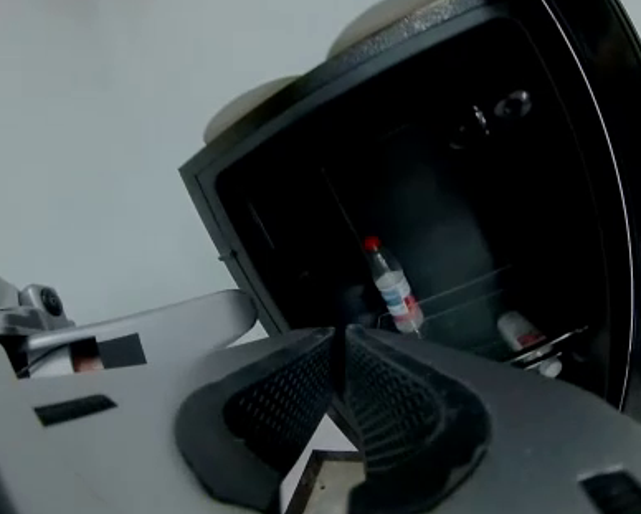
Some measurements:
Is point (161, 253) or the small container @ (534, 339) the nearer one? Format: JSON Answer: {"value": "small container @ (534, 339)"}
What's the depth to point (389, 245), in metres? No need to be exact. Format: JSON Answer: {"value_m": 0.52}
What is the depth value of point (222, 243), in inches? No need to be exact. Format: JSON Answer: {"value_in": 10}
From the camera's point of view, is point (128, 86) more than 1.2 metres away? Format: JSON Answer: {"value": false}
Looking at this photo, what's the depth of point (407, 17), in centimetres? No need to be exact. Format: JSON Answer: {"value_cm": 13}
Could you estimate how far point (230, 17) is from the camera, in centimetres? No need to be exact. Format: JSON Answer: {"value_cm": 45}
